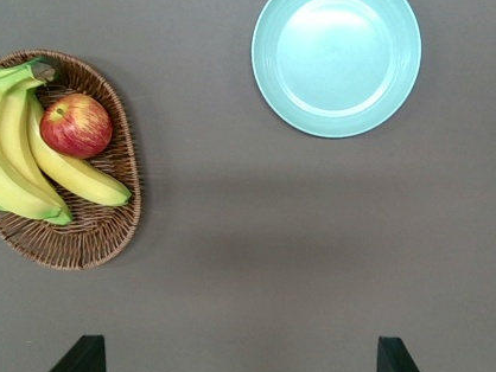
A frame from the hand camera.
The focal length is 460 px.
Query: With the gripper not moving, is it right or left that the banana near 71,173 must go in the image to align with it?
[A] right [B] left
Result: A
Query: From the apple near 76,126 to the banana near 71,173: what is the 3D move in camera-relative left/right, up/down and forward/back?
[A] 2 centimeters right; 5 centimeters up; 3 centimeters forward [B] 2 centimeters left; 5 centimeters down; 3 centimeters forward [C] 2 centimeters right; 5 centimeters down; 3 centimeters forward [D] 2 centimeters left; 5 centimeters up; 3 centimeters forward
Result: B
